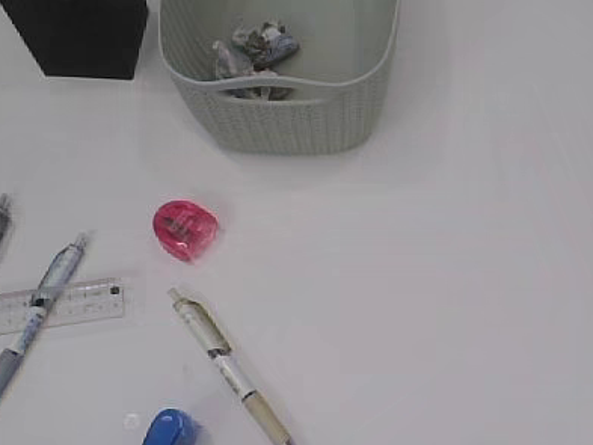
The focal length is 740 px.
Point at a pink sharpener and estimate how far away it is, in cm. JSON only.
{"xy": [183, 225], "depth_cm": 50.9}
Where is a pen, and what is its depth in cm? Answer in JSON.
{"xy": [190, 311], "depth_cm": 49.1}
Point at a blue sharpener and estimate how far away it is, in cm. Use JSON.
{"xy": [174, 432], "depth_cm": 43.4}
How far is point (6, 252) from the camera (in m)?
0.52
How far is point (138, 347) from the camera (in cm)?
49.3
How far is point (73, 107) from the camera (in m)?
0.57
